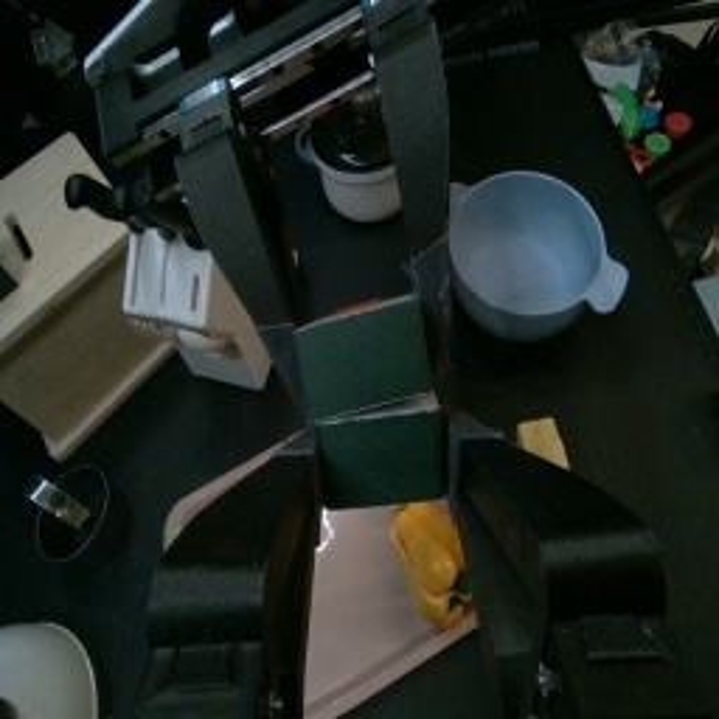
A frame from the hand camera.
Question: Estimate the camera's range to the point at 203,293. Use inches. Leave out the unit.
Answer: 11.8

